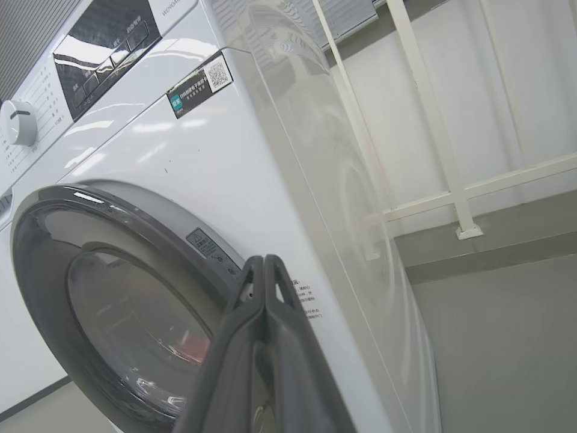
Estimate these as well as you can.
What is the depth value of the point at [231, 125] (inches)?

I'd estimate 9.0 inches.

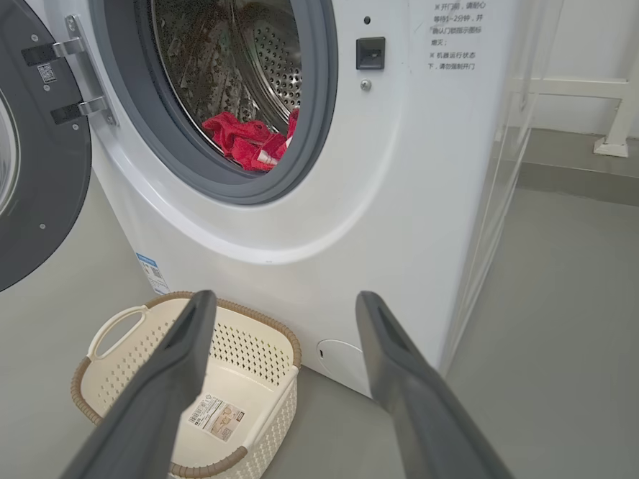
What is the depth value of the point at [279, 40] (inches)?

I'd estimate 23.8 inches.

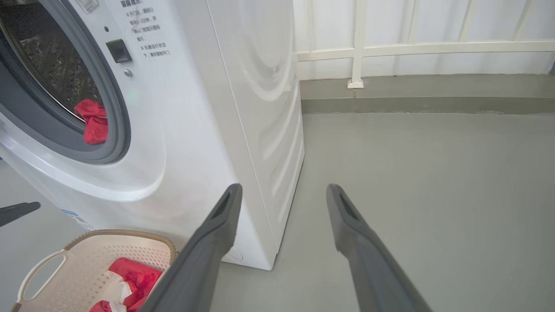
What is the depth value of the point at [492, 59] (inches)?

I'd estimate 31.4 inches.

